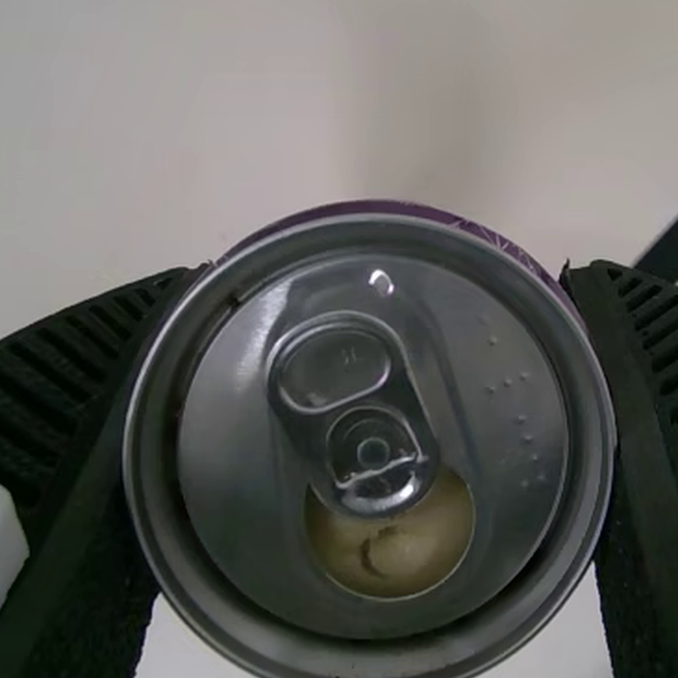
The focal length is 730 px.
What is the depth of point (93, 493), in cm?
7.4
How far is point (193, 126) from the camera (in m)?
0.285
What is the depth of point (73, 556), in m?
0.068
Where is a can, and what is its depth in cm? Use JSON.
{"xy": [367, 438], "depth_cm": 8.1}
